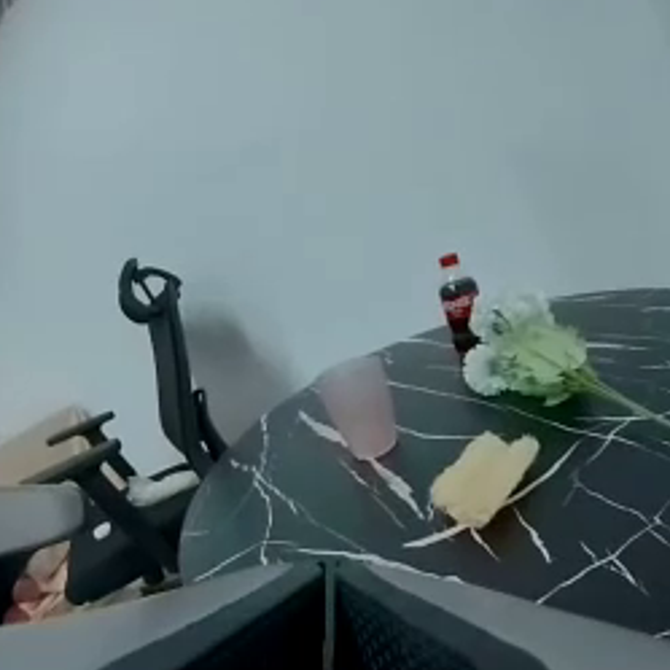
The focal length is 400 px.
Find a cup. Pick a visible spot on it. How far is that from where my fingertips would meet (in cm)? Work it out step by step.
Where the fingertips would meet: at (304, 555), depth ≈ 10.7 cm
Cup: at (353, 391), depth ≈ 42.0 cm
Ahead = object depth − fingertip depth = 42.0 − 10.7 = 31.3 cm
Right of the fingertips ≈ 3.2 cm
Down from the fingertips ≈ -2.5 cm
Total distance = √(ahead² + right² + down²) = √(31.3² + 3.2² + (-2.5)²) = 31.6 cm
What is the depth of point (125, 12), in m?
1.03
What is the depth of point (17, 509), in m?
0.13
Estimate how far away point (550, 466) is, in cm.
31.0
